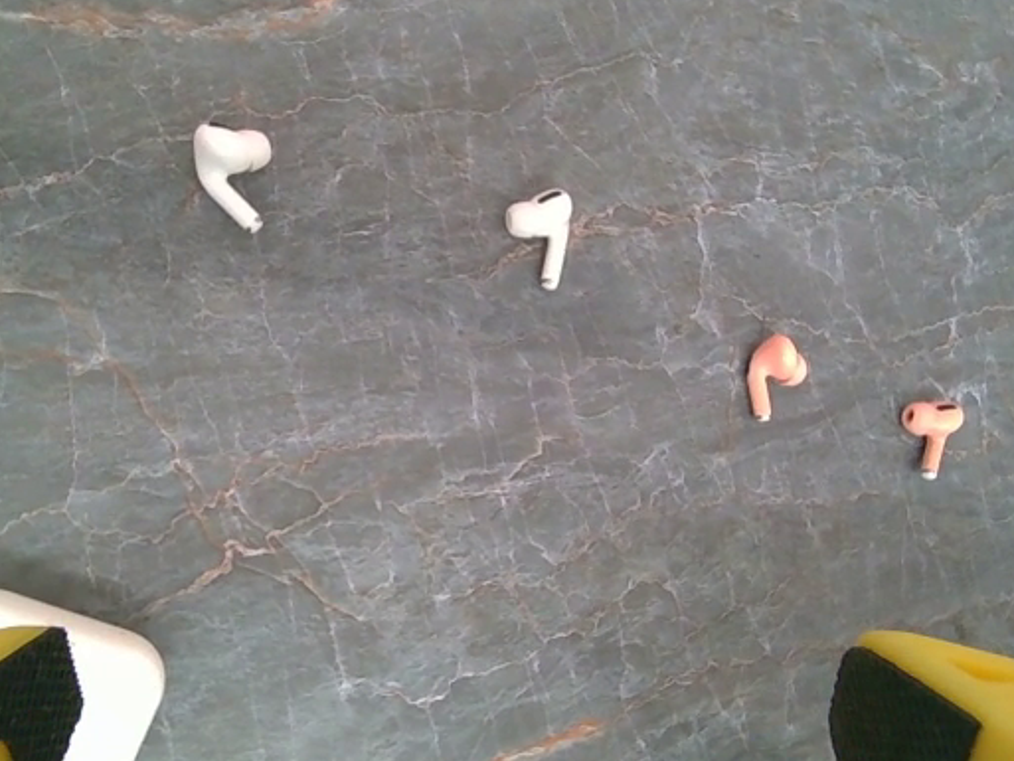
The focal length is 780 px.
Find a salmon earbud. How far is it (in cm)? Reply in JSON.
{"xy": [777, 358], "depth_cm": 29.0}
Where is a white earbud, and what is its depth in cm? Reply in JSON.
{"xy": [228, 151], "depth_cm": 22.6}
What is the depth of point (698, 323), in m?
0.293
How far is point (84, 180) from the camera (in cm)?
22.3
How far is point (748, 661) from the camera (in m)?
0.283
